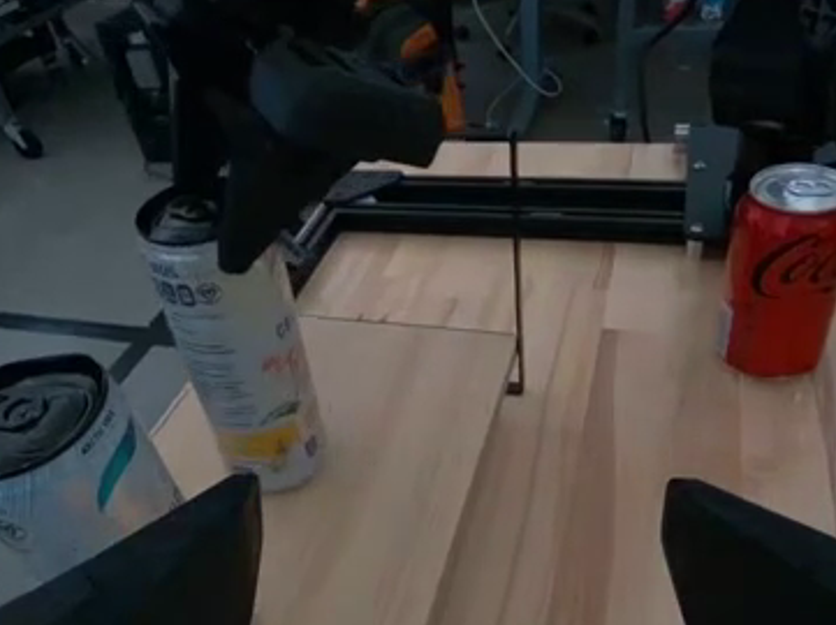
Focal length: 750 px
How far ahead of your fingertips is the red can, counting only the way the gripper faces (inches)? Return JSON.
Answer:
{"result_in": 12.4}
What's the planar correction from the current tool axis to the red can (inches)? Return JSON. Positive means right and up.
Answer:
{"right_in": 7.7, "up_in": 0.2}
